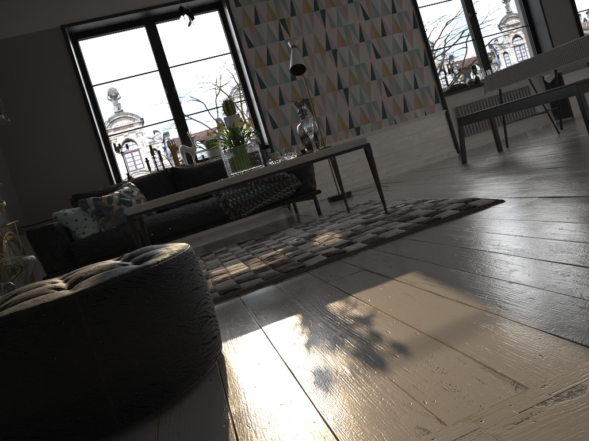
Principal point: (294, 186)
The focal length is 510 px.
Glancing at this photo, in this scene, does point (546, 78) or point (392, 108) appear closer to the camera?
point (546, 78)

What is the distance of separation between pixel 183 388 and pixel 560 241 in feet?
3.89

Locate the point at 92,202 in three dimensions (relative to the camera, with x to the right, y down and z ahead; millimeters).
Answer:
(-1625, 134, 4089)

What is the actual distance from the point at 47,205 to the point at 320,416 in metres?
5.15

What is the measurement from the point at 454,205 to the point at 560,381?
72.4 inches

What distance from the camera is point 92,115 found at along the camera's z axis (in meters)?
5.46

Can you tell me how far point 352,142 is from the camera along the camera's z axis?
120 inches

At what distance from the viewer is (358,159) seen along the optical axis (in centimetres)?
617

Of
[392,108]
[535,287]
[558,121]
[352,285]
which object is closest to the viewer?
[535,287]

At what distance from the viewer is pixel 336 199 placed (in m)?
5.15

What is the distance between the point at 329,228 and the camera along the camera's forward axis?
3225mm

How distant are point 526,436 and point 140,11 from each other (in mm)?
5764

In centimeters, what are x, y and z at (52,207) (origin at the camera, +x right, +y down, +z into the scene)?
(-255, 23, 537)

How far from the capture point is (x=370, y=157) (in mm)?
3051

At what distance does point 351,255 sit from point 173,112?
412cm

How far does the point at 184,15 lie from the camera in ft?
10.2

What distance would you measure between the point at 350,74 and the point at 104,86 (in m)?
32.3

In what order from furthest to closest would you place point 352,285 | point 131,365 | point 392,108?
point 392,108
point 352,285
point 131,365

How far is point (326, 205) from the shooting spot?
5.01 m

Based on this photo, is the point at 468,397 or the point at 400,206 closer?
the point at 468,397

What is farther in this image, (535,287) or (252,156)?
(252,156)

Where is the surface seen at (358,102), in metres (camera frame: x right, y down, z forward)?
(0.77, -1.02, 6.19)

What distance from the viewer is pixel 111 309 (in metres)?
1.12
